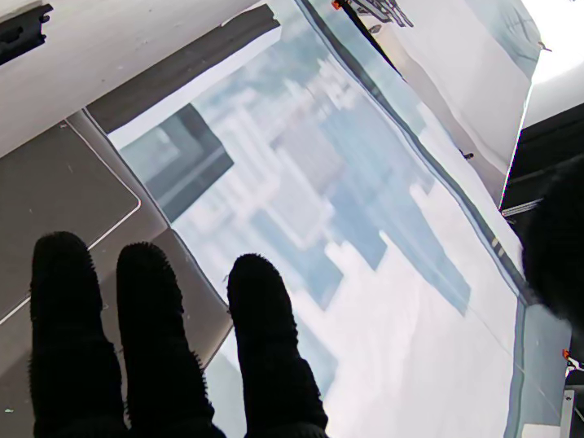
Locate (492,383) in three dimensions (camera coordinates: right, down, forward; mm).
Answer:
(404, 342, 999)

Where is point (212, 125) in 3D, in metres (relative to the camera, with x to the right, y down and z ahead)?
(-0.132, -0.153, 0.726)

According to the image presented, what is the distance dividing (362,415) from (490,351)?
433 mm

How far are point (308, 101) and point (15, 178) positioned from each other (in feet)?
1.929

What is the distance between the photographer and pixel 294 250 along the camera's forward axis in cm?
75.4

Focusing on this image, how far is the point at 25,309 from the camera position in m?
0.442

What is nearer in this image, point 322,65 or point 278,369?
point 278,369

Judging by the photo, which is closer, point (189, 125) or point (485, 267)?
point (189, 125)

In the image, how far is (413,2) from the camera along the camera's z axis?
199.0 centimetres

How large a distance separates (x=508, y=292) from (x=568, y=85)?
3.802 m

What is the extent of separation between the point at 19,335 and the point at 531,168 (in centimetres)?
480.3

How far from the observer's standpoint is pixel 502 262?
120.7cm

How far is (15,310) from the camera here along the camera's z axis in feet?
1.426

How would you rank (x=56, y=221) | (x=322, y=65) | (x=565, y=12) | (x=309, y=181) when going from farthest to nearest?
(x=565, y=12)
(x=322, y=65)
(x=309, y=181)
(x=56, y=221)

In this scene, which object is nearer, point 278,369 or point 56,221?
point 278,369

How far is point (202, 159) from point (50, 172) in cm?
24.2

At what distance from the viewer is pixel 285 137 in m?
0.832

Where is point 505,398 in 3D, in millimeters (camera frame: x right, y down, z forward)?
(435, 376, 1011)

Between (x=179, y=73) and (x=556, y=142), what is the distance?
4534mm

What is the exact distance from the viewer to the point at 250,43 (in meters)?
0.854

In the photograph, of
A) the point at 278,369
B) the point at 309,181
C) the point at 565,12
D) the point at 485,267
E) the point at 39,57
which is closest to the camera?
the point at 278,369

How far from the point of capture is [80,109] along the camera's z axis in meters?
0.565

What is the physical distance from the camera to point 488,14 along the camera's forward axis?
256.5cm
